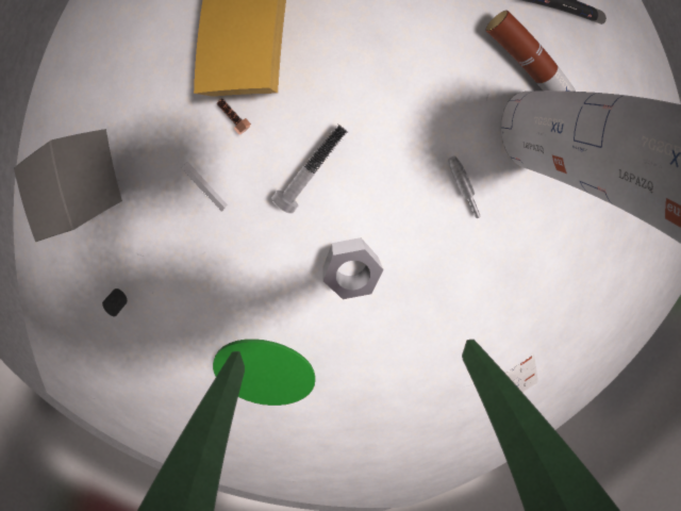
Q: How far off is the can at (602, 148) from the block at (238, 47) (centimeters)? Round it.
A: 16 cm
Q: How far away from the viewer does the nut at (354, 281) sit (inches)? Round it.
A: 7 in
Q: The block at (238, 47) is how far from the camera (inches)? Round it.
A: 4 in
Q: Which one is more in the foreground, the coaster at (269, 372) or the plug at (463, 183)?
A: the plug
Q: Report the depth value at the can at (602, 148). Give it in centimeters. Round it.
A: 7 cm
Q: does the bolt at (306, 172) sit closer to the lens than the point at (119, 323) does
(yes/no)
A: yes
